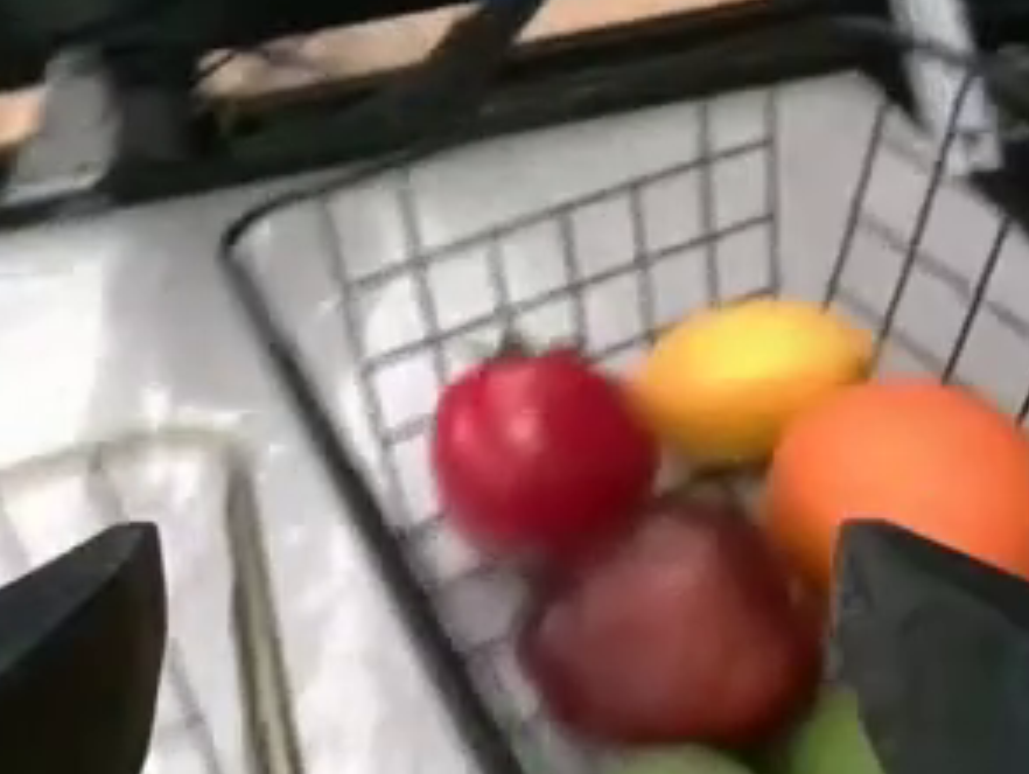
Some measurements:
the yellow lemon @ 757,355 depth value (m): 0.365
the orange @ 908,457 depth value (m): 0.290
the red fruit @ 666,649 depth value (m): 0.278
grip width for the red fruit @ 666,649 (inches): 2.6
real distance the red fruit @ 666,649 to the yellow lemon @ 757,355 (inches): 4.9
